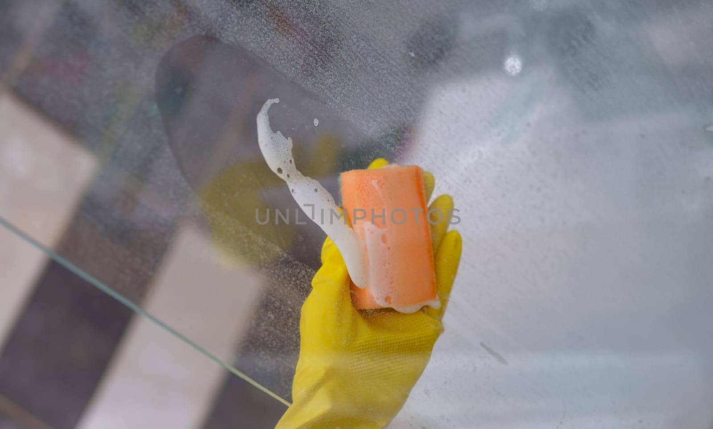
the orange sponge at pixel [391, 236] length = 10.5 cm.
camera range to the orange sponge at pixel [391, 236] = 37.0 cm.
